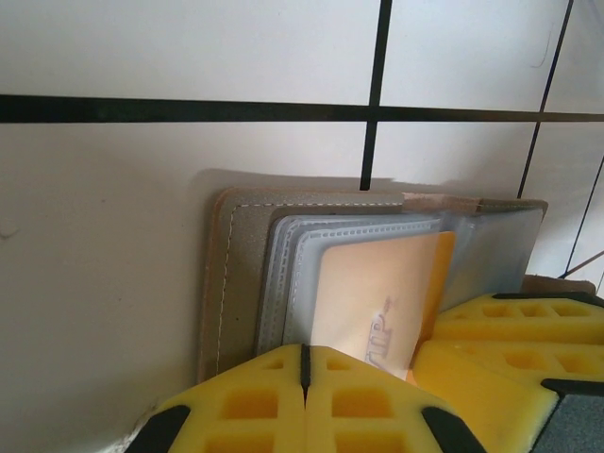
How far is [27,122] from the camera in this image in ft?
0.182

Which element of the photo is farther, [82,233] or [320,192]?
[320,192]

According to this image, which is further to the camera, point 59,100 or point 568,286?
point 568,286

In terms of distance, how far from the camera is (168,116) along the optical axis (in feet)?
0.221

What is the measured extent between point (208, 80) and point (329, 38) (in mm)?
31

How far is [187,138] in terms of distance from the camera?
70 millimetres

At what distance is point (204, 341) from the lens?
8.4 cm

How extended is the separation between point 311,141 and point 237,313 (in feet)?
0.143

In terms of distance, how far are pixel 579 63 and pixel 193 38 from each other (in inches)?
6.79

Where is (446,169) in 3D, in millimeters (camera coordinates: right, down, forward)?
(49, -20, 125)

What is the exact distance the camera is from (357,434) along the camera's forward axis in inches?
2.22

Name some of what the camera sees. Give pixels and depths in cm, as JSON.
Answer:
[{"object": "soft grey bifold card holder", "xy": [241, 283], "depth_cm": 8.3}]

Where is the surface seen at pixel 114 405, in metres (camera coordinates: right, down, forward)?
(-0.039, 0.038, 0.079)

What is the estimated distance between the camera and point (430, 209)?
12.0 centimetres

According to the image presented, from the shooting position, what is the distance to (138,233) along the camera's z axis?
0.071 metres

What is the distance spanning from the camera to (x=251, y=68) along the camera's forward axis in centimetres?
7.4

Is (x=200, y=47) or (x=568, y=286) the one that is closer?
(x=200, y=47)
